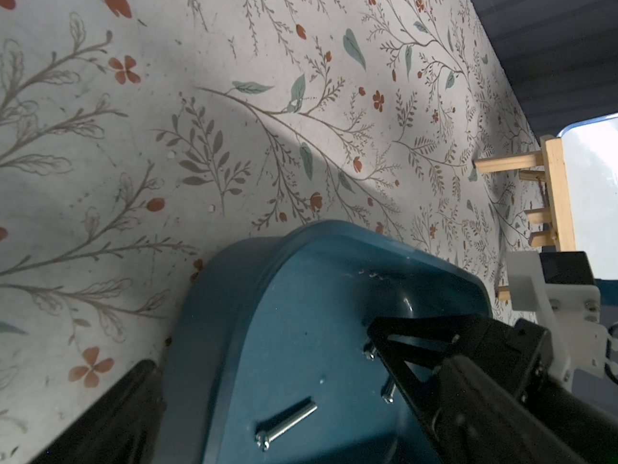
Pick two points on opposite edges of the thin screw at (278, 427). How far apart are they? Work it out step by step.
Real span ≈ 4.0 cm
Endpoints: (258, 444), (311, 400)
Span in the image = √((311 − 258)² + (444 − 400)²) = 69 px
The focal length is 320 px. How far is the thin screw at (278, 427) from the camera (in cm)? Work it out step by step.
Depth = focal length × real span ÷ span in the image = 320 × 4.0 ÷ 69 = 18.6 cm
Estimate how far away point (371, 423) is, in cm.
23.9
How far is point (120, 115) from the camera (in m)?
0.135
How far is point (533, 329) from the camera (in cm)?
16.0
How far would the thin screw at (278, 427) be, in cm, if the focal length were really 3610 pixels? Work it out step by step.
Depth = focal length × real span ÷ span in the image = 3610 × 4.0 ÷ 69 = 209.3 cm
